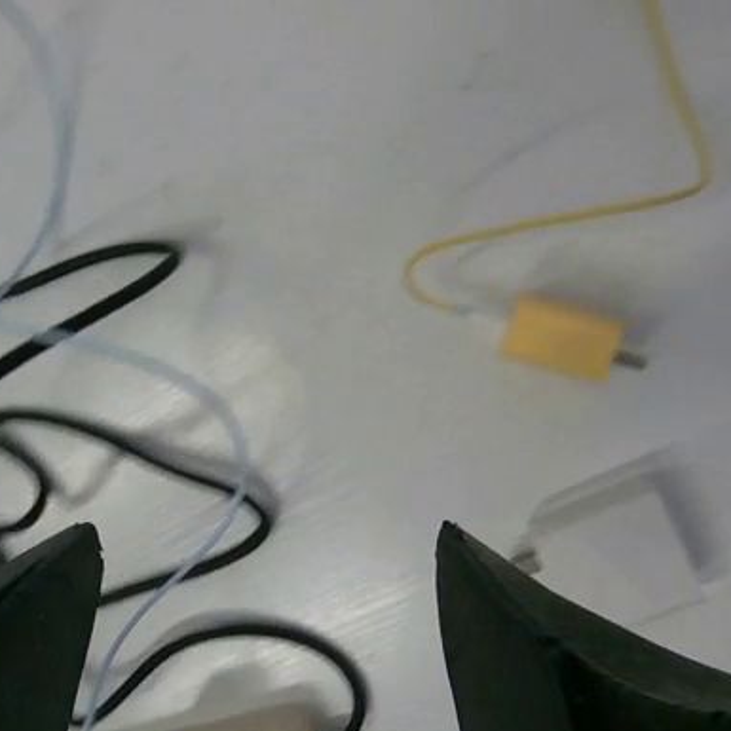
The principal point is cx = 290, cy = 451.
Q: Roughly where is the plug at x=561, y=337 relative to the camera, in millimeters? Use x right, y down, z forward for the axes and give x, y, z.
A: (108, -46, 296)
